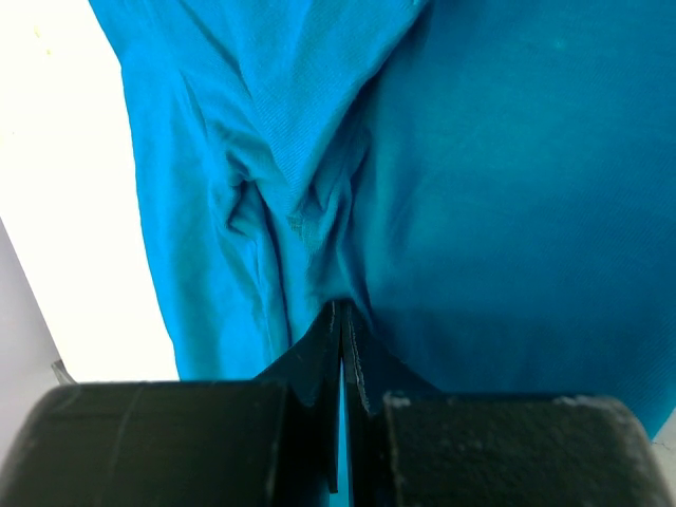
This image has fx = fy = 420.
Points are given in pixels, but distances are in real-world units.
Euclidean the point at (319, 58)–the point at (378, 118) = 2.4 centimeters
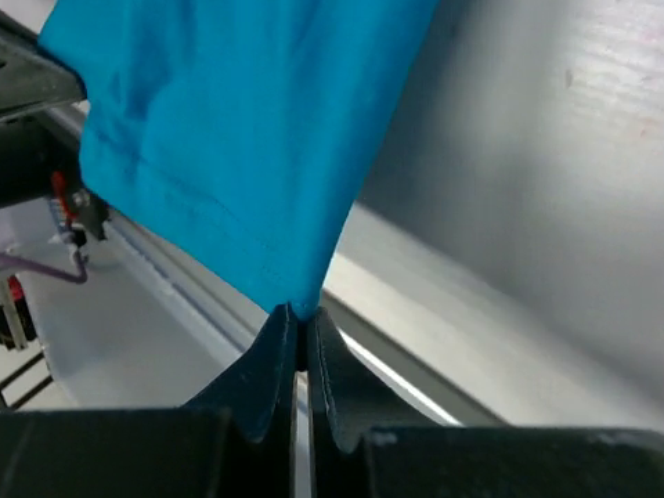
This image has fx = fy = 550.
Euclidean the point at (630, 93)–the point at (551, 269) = 4.8 centimeters
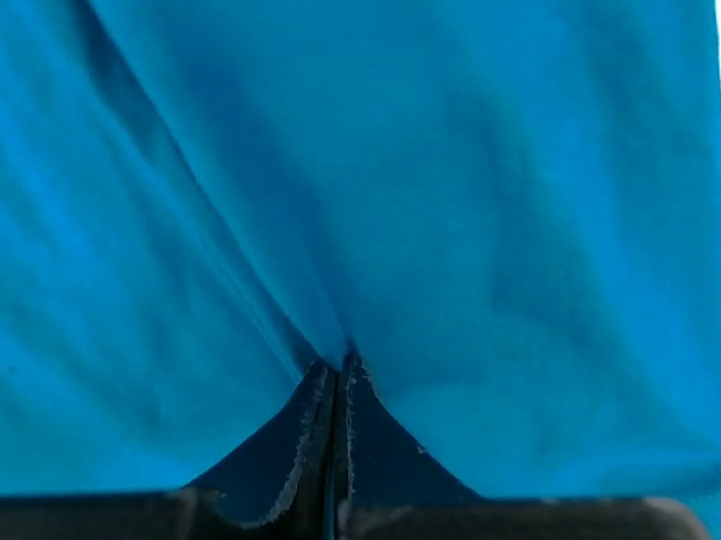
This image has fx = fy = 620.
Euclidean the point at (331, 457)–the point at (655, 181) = 9.2 centimeters
